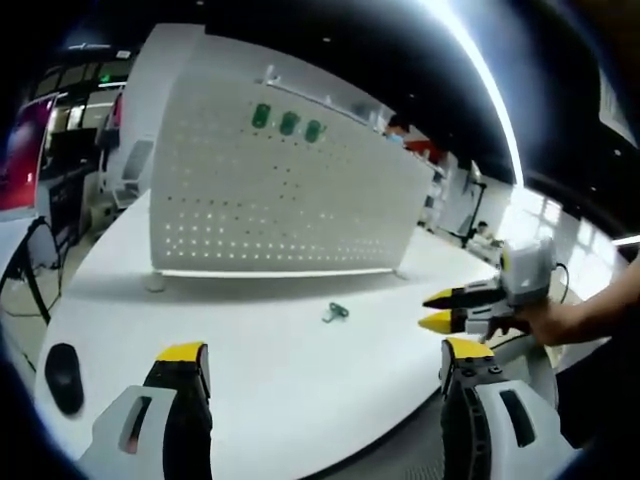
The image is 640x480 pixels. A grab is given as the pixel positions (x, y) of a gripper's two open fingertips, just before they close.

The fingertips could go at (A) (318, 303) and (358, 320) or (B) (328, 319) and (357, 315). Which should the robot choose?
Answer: A

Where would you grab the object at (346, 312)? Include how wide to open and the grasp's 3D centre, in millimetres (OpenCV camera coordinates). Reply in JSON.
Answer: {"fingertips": [[320, 304], [356, 318]], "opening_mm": 77, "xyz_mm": [29, 132, 403]}

